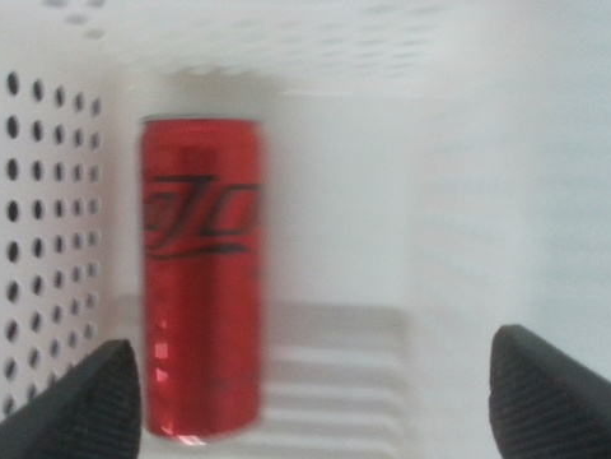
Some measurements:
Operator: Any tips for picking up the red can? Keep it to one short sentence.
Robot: Grip it gently across its narrow sides so the thin wall doesn't dent, keeping clear of the basket wall next to it.
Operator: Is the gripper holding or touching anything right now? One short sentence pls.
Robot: No, the gripper is open and isn't holding anything.
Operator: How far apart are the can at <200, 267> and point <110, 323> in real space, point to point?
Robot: 8.6 centimeters
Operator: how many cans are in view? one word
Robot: One
